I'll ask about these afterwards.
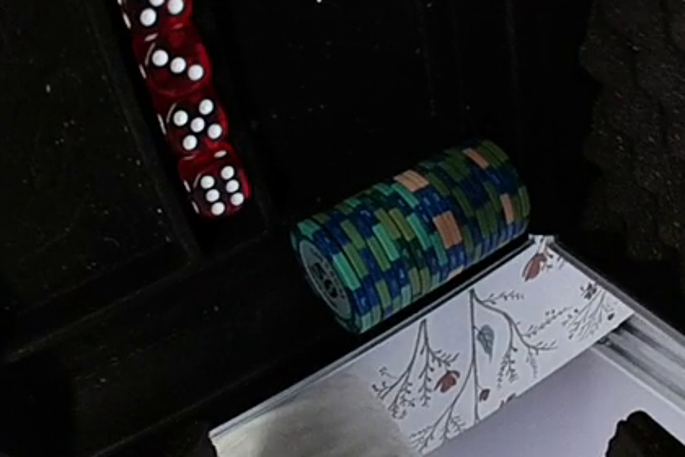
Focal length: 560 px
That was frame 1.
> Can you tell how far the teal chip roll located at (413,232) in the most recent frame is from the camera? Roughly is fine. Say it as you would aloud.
sixteen centimetres
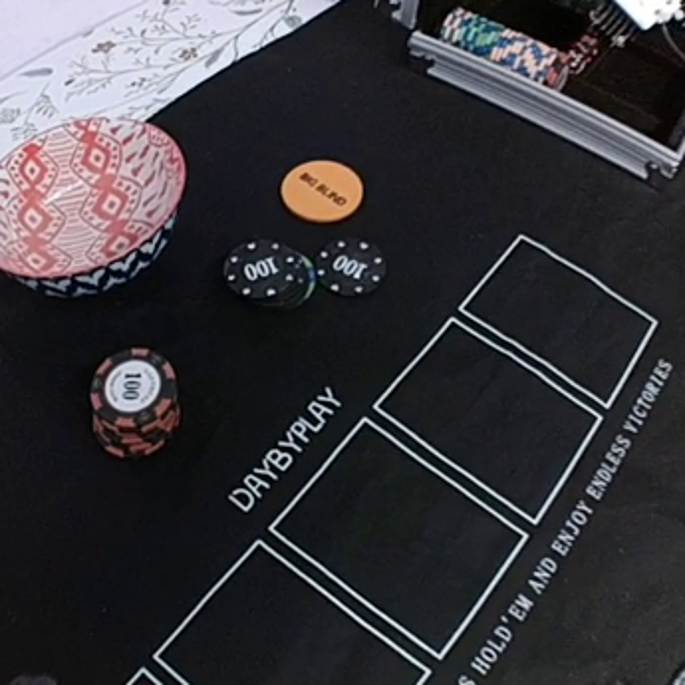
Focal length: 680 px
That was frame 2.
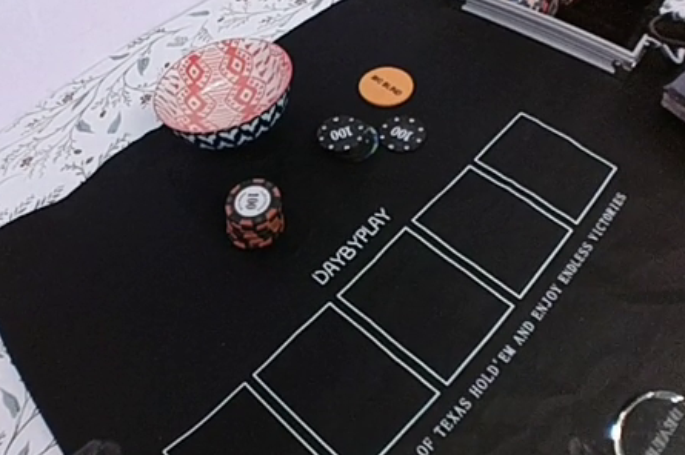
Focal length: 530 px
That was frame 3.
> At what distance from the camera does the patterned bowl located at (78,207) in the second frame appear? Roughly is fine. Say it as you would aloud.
thirty-seven centimetres
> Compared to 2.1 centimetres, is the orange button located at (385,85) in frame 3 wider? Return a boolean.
true
